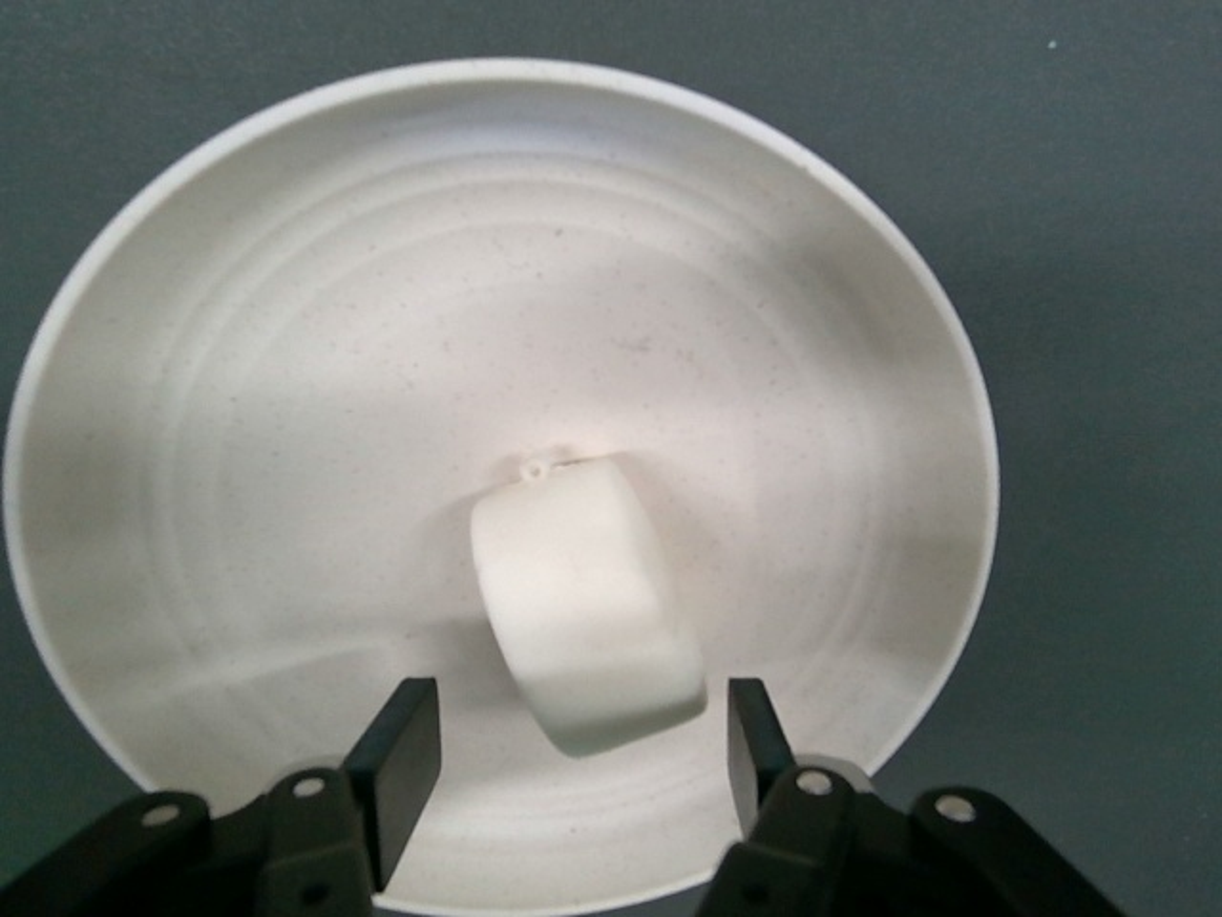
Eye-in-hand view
1. If the robot turned its wrist camera as little as possible so that the round speckled plate at 249,384 just slipped out of view, would it turn right or left?
Right.
2. Suppose the picture is shown in a mirror. Does the round speckled plate at 249,384 then appear on the left?
No.
